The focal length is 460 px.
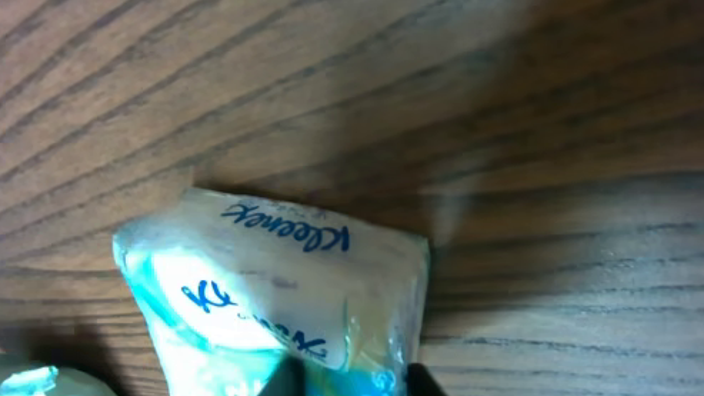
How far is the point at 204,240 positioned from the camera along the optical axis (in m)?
0.086

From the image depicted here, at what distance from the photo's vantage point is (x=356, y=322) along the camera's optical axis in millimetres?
77

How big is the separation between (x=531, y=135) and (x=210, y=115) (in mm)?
58

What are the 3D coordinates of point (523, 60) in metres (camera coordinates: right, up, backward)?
(0.024, 0.019, -0.064)

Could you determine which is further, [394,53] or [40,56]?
[40,56]

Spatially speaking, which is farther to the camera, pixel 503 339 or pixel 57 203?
pixel 57 203

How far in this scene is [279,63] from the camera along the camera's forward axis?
7.9 centimetres

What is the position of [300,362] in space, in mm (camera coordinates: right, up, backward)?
(-10, -31, -86)

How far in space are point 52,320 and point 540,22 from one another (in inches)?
6.93

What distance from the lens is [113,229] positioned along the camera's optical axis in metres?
0.120

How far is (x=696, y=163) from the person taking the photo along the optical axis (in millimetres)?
63

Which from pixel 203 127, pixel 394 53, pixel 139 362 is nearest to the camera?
pixel 394 53

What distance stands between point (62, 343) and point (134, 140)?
0.111m

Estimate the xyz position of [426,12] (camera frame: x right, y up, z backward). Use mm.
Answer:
(11, 26, -66)

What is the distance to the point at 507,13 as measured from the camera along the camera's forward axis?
0.204ft

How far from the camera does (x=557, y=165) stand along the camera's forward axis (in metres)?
0.070

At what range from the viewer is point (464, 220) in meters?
0.081

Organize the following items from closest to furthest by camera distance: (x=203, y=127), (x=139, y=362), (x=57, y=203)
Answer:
(x=203, y=127)
(x=57, y=203)
(x=139, y=362)

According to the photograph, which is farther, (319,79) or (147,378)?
(147,378)

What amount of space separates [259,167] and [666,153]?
2.70 inches

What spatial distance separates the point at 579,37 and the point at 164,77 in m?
0.071

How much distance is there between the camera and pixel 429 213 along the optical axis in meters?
0.083

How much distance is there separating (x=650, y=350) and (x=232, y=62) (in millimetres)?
91
